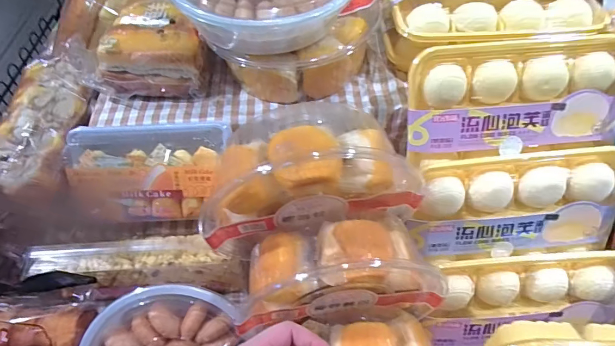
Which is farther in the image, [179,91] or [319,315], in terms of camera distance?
[179,91]

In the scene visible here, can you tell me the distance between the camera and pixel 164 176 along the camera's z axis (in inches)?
18.64

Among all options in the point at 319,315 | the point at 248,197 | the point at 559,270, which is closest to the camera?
the point at 248,197

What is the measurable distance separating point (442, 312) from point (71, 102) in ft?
1.89

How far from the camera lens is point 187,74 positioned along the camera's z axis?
512 millimetres

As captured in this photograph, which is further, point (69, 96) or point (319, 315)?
point (69, 96)

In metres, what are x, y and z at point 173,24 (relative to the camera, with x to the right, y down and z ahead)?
(-0.181, -0.202, 0.523)

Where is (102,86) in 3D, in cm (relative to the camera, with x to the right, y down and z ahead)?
(-28.5, -12.0, 53.7)

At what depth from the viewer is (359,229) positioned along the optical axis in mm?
404

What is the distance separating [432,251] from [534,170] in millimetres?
161

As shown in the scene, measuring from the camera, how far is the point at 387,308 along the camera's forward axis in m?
0.46

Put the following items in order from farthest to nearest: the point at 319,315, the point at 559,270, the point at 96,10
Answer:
the point at 96,10
the point at 559,270
the point at 319,315

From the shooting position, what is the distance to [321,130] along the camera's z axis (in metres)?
0.37

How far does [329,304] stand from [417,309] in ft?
0.46

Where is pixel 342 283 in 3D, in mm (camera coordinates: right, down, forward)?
(36, 114, 400)

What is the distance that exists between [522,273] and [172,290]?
456 millimetres

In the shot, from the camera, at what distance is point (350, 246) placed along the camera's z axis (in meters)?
0.40

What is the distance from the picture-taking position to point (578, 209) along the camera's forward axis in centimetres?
48.8

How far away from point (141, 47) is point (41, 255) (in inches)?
11.40

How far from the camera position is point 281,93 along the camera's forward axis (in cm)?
51.1

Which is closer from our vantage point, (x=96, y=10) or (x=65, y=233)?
(x=65, y=233)

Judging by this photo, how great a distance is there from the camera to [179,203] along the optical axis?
488 mm

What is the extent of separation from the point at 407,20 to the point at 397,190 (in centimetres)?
25.6
